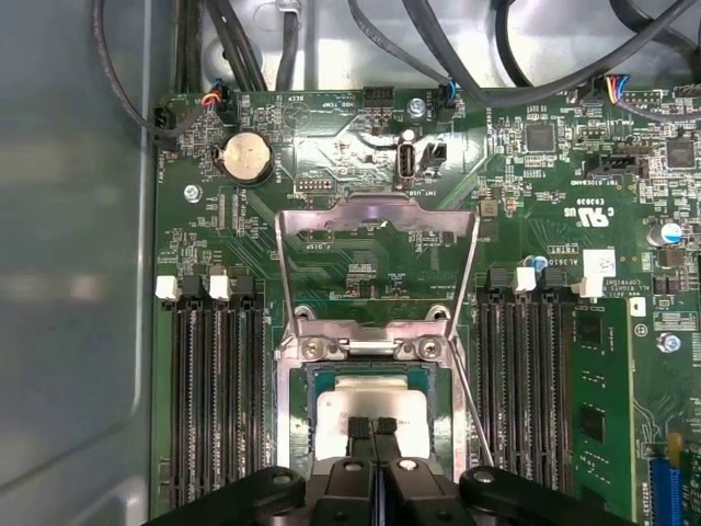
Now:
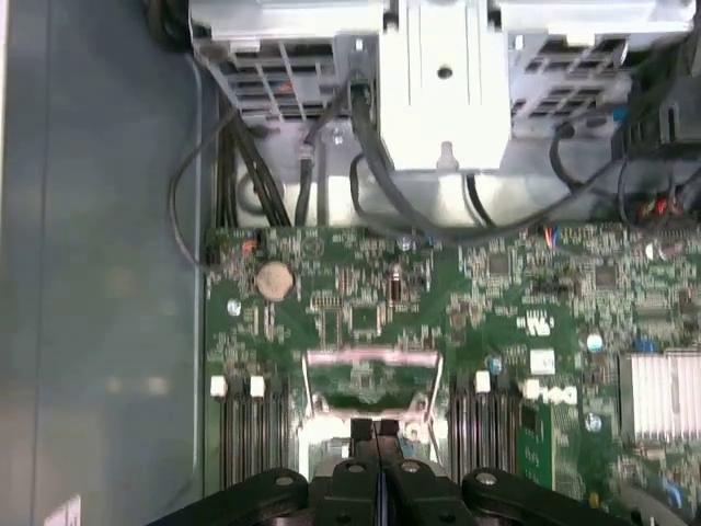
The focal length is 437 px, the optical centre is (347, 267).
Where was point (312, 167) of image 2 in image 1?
[299, 28]
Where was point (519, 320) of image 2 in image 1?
[568, 209]
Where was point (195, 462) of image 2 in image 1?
[138, 396]
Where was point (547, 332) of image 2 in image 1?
[604, 223]
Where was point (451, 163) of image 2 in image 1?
out of view
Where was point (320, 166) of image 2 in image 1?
[308, 27]
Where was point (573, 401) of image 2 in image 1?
[640, 315]
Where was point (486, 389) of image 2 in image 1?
[531, 288]
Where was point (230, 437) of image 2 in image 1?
[186, 363]
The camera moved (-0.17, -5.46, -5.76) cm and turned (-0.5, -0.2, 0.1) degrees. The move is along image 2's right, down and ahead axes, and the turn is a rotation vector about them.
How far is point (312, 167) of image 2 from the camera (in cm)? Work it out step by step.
Same point in image 1: (299, 28)
Lens distortion: small
With the camera's turn undone = (299, 28) rotated by (0.5, 0.2, -0.1) degrees = (300, 23)
Parallax in y = 23 − 167 = -144 px
Pixels from centre = 23 − 267 = -244 px
Depth = (focal length × move down − pixels from centre × move ahead) / parallax = (437 × (-5.46) − (-244) × (-5.76)) / (-144) = (-2386.02 − 1405.44) / (-144) = -3791.46 / (-144) = 26.3 cm
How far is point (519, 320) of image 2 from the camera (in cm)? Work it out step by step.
Same point in image 1: (568, 209)
Lens distortion: small
With the camera's turn undone = (568, 209) rotated by (0.5, 0.2, -0.1) degrees = (570, 205)
Parallax in y = 205 − 320 = -115 px
Pixels from centre = 205 − 267 = -62 px
Depth = (focal length × move down − pixels from centre × move ahead) / parallax = (437 × (-5.46) − (-62) × (-5.76)) / (-115) = (-2386.02 − 357.12) / (-115) = -2743.14 / (-115) = 23.9 cm
